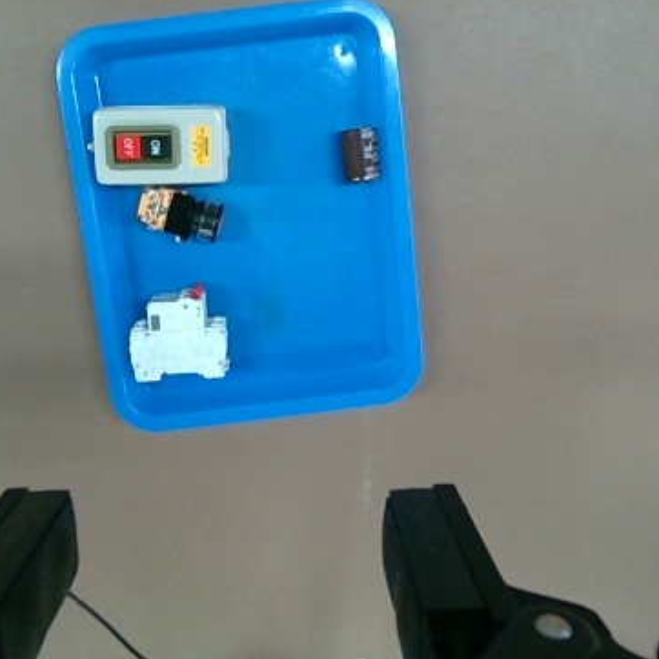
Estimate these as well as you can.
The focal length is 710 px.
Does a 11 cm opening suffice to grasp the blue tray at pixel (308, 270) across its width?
nope
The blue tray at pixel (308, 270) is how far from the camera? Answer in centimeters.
61 cm
